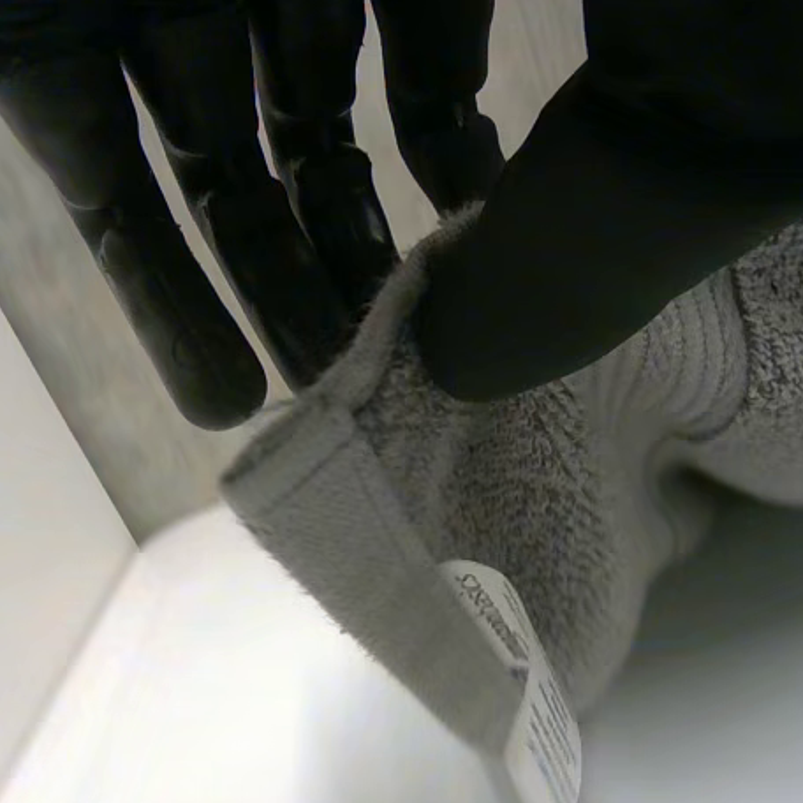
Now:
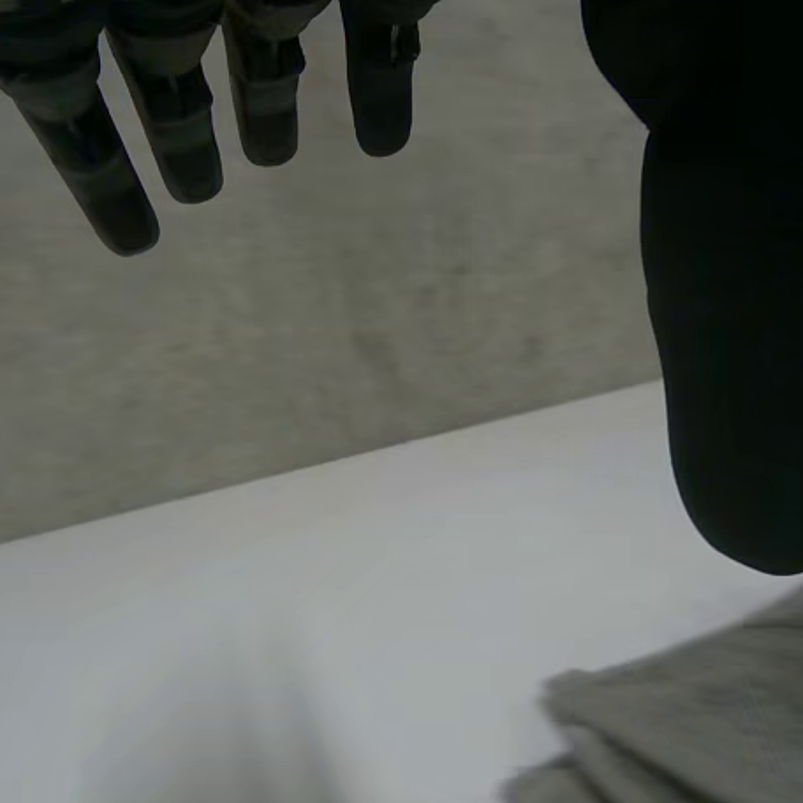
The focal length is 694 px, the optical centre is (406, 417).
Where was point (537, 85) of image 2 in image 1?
out of view
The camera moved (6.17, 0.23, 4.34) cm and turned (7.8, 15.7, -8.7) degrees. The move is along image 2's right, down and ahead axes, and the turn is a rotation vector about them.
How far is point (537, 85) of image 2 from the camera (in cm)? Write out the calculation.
In image 1: out of view, so can't triangulate
Estimated depth ≈ 71.4 cm
